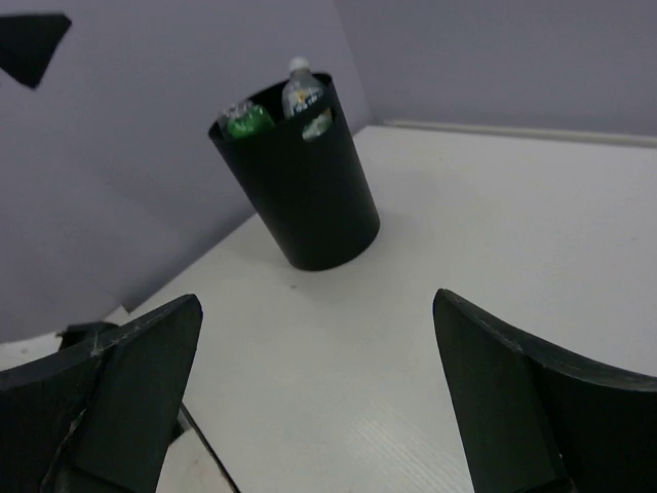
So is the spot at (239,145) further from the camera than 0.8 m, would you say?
Nope.
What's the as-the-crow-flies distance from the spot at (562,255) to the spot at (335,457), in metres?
About 0.338 m.
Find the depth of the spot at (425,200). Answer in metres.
About 0.638 m.
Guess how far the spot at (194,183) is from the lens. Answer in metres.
About 0.820 m.
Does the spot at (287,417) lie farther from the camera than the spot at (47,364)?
Yep.
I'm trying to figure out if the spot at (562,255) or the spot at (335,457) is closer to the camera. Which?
The spot at (335,457).
